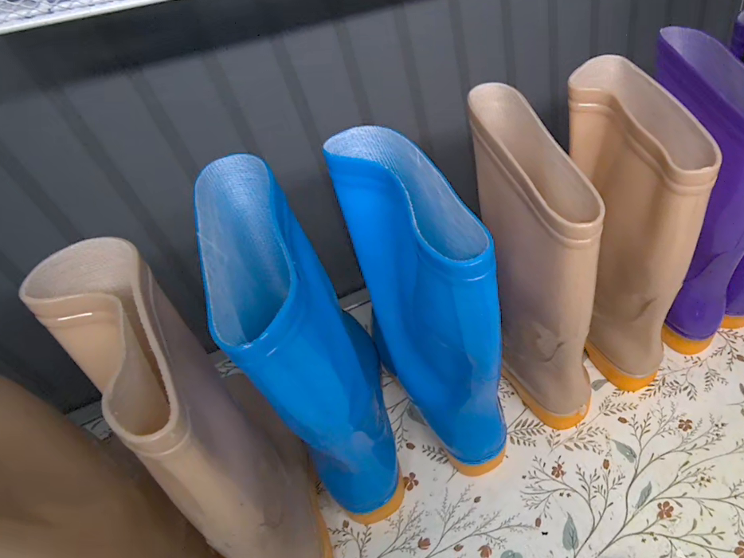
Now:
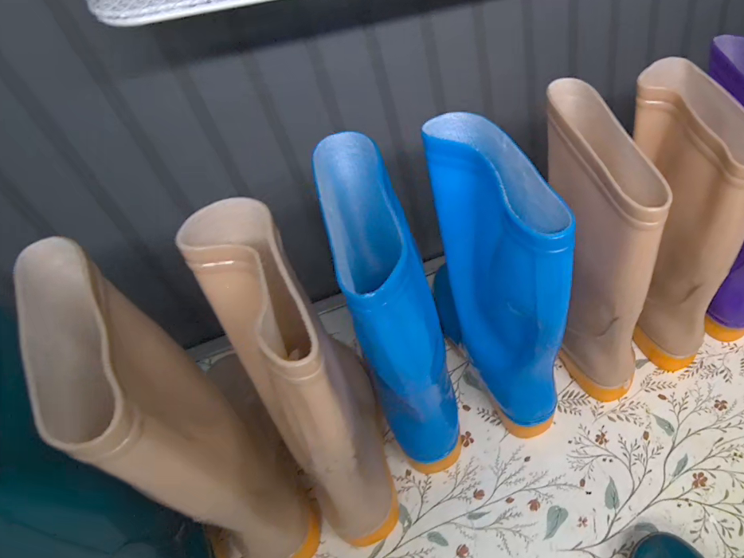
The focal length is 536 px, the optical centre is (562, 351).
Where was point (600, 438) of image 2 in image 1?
[556, 471]
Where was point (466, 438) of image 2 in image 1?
[409, 481]
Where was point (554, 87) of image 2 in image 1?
[477, 93]
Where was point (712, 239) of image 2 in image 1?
[659, 251]
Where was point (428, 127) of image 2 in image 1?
[331, 145]
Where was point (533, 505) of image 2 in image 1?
[484, 552]
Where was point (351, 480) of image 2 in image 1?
[262, 548]
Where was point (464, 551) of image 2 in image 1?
out of view
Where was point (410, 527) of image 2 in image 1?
out of view
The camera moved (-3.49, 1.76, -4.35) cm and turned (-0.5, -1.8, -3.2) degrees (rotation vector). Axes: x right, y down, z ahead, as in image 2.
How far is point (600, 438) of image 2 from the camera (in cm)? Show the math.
In image 1: (556, 471)
Lens distortion: small, but non-square pixels can throw off triangulation
Depth by eye: about 56.3 cm
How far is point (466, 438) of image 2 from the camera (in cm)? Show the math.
In image 1: (409, 481)
Lens distortion: small, but non-square pixels can throw off triangulation
Depth by eye: about 56.2 cm
